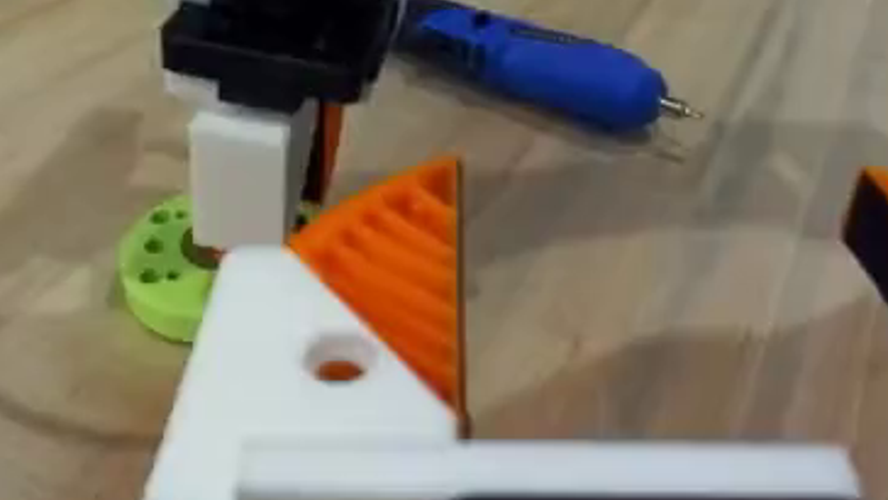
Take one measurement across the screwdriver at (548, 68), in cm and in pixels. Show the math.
Actual size ≈ 4.4 cm
Opposite edges: (537, 104), (561, 32)
Apparent size = √((561 - 537)² + (104 - 32)²) = 76 px
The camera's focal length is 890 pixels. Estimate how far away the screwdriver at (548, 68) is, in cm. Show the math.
Distance from the camera = focal length · actual size / apparent size = 890 · 4.4 / 76 = 51.5 cm
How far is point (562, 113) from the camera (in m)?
0.526
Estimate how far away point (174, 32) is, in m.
0.275
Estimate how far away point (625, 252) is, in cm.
42.9
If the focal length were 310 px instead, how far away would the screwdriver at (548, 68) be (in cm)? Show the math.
Distance from the camera = focal length · actual size / apparent size = 310 · 4.4 / 76 = 17.9 cm
